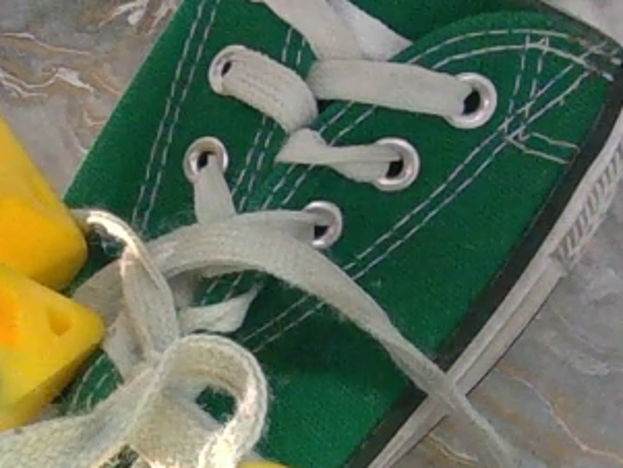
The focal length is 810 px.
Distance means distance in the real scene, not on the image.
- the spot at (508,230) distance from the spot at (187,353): 61 mm
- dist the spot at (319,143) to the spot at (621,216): 70 mm
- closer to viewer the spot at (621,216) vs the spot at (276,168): The spot at (276,168)
